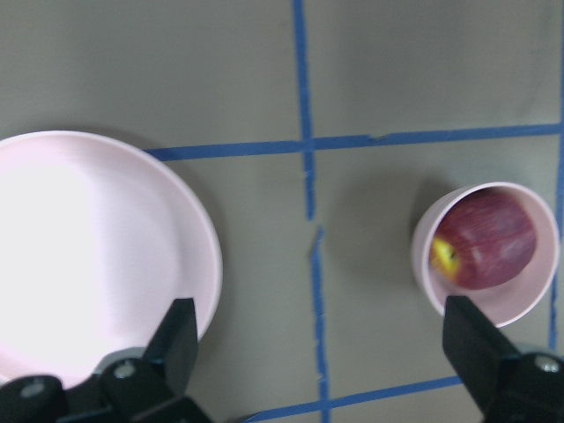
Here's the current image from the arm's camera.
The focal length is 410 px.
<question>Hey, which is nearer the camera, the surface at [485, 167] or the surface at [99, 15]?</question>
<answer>The surface at [99, 15].</answer>
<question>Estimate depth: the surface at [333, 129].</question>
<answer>0.334 meters.</answer>
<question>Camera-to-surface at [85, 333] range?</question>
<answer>0.316 meters.</answer>
